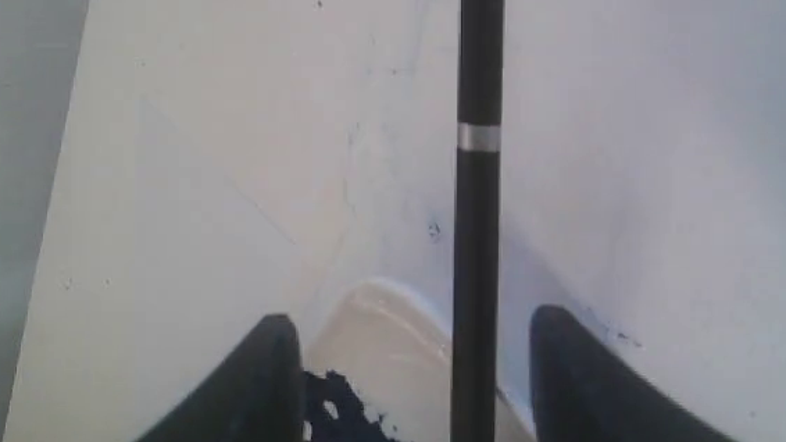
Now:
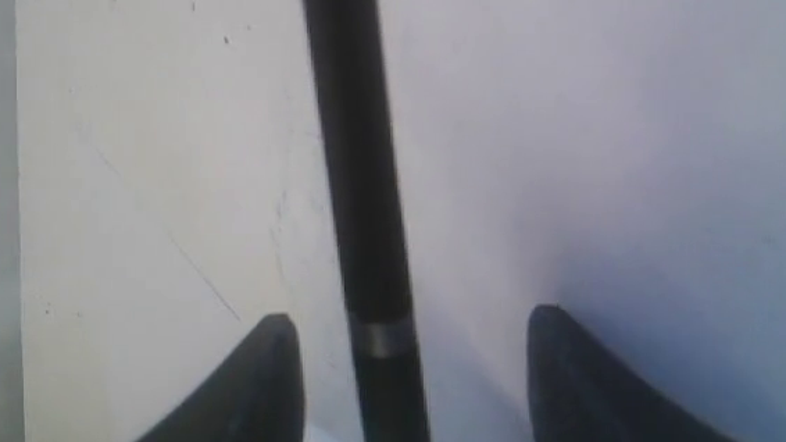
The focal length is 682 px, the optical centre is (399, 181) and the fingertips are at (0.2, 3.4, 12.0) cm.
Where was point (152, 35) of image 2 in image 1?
[241, 6]
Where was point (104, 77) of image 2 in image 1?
[182, 47]
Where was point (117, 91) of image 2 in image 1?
[193, 59]
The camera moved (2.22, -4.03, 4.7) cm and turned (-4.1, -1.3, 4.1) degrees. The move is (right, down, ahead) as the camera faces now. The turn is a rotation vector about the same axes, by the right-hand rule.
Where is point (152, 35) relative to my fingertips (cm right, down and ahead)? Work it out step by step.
In image 1: (241, 6)
Lens distortion: small
Without the rotation = (241, 6) rotated by (4.1, 1.3, -4.1) degrees = (240, -34)
Shift in x = 240 - 152 = 88 px
Pixels from centre = 240 - 399 = -159 px
Depth = (focal length * move right - pixels from centre * move ahead) / shift = (682 * 2.22 - (-159) * 4.7) / 88 = (1514.04 - (-747.3)) / 88 = 2261.34 / 88 = 25.7 cm
Right of the camera = (x - centre x) * depth / focal length = (152 - 399) * 25.7 / 682 = -9.3 cm
Down from the camera = (y - centre y) * depth / focal length = (35 - 181) * 25.7 / 682 = -5.5 cm
Offset = (right, down, depth) - fingertips = (-9.3, -5.5, 25.7) - (0.2, 3.4, 12.0) = (-9.5, -8.9, 13.7) cm
Would the fingertips close on that exact spot? no
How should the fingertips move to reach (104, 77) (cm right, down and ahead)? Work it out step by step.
In image 1: (182, 47)
Lens distortion: small
Without the rotation = (182, 47) rotated by (4.1, 1.3, -4.1) degrees = (185, 12)
Shift in x = 185 - 104 = 81 px
Pixels from centre = 185 - 399 = -214 px
Depth = (focal length * move right - pixels from centre * move ahead) / shift = (682 * 2.22 - (-214) * 4.7) / 81 = (1514.04 - (-1005.8)) / 81 = 2519.84 / 81 = 31.1 cm
Right of the camera: about -13.3 cm
Down from the camera: about -4.7 cm
Offset = (right, down, depth) - fingertips = (-13.3, -4.7, 31.1) - (0.2, 3.4, 12.0) = (-13.5, -8.1, 19.1) cm
Would the fingertips close on that exact spot? no
